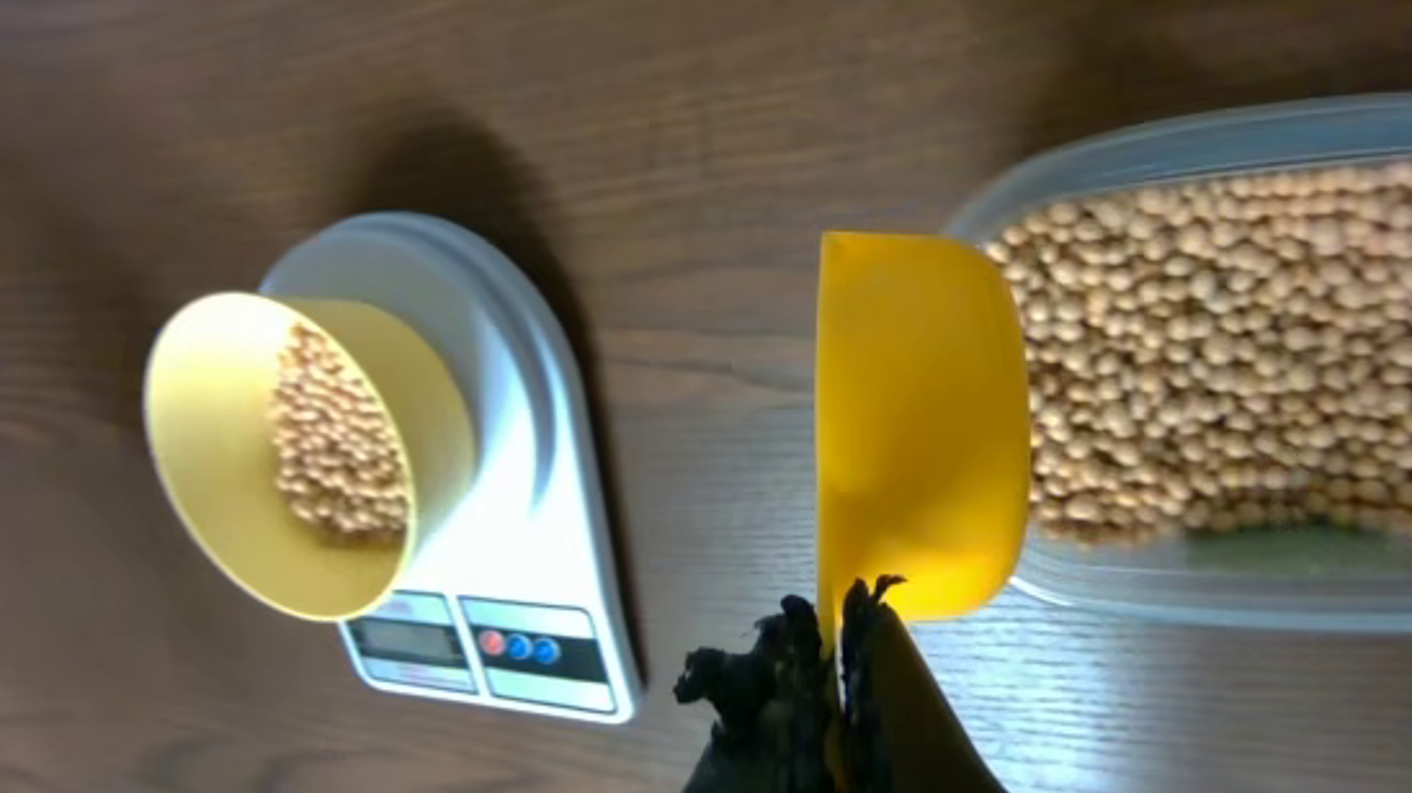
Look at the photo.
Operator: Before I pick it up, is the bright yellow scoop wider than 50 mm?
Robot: no
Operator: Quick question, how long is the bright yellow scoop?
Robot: 54 mm
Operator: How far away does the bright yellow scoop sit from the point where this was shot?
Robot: 112 mm
